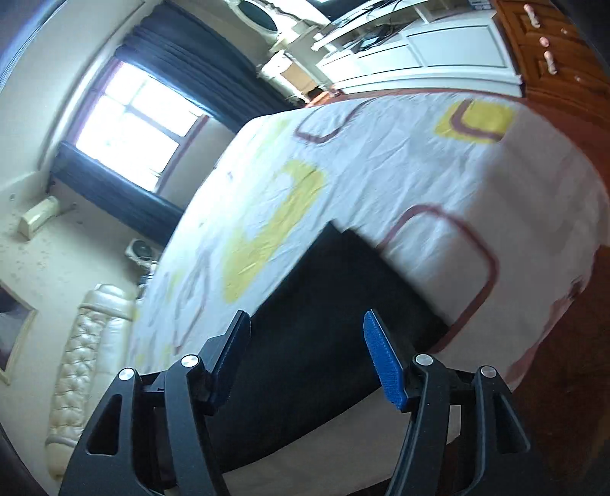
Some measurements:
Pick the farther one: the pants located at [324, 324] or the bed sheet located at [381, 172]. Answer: bed sheet
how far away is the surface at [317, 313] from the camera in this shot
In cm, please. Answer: 20.1
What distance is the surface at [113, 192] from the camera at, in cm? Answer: 215.7
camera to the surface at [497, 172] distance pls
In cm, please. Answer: 13.0
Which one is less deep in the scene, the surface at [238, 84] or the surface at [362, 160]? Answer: surface at [362, 160]
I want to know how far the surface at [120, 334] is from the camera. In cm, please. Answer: 132.4
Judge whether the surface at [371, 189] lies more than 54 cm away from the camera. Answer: no
